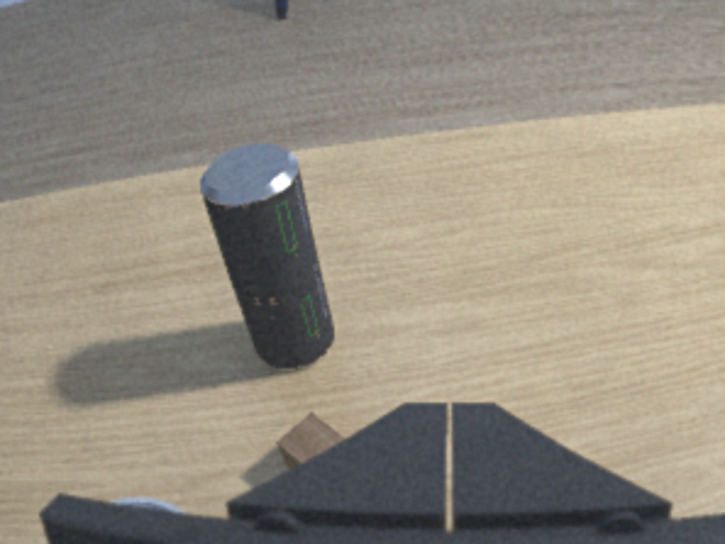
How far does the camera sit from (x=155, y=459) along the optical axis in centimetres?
35.4

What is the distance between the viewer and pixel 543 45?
7.236ft

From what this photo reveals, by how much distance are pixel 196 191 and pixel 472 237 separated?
25.3 centimetres

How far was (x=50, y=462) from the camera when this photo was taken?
358 mm

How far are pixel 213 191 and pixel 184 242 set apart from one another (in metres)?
0.207

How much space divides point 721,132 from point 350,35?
212.0cm

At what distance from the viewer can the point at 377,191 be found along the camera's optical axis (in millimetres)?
524

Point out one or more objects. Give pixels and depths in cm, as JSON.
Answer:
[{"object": "can", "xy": [269, 252], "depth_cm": 32.7}, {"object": "cube", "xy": [306, 440], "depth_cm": 32.3}]

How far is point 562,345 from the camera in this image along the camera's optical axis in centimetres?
37.9

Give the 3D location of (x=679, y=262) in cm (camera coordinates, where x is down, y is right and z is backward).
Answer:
(-0.5, 22.7, -41.7)

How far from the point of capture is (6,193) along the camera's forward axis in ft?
6.123

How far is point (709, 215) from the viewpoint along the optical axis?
0.449 m

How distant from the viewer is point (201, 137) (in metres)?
1.943

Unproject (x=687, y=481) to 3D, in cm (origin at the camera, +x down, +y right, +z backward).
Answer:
(11.5, 16.9, -29.5)
